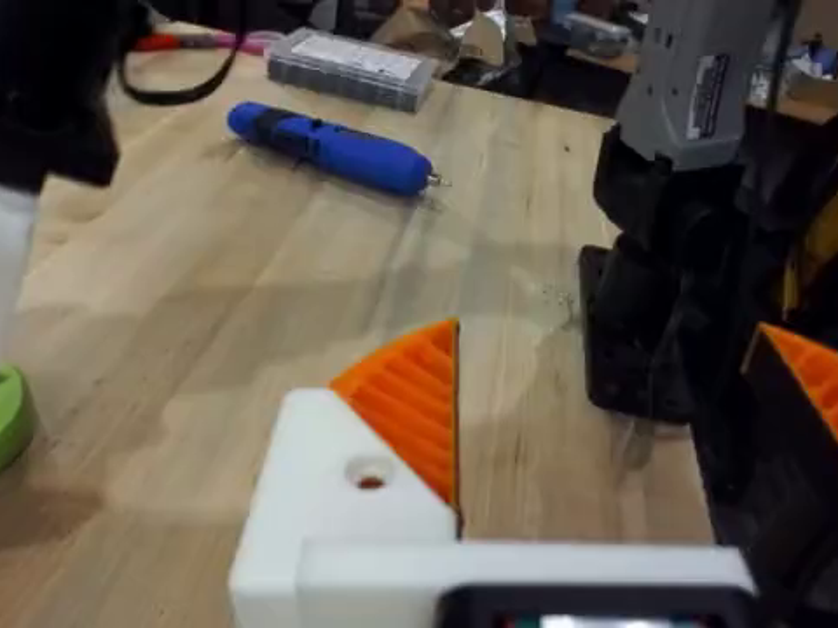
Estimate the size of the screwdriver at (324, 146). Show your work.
Physical size ≈ 21.4 cm
Opposite edges: (227, 119), (440, 180)
Apparent size = √((440 - 227)² + (180 - 119)²) = 222 px
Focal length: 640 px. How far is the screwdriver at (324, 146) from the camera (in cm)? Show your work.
Depth = focal length × physical size / apparent size = 640 × 21.4 / 222 = 61.7 cm
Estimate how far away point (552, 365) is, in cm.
44.9
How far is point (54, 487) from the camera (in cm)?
30.6
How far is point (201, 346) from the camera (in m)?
0.399
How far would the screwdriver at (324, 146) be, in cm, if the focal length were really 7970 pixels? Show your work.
Depth = focal length × physical size / apparent size = 7970 × 21.4 / 222 = 768.3 cm
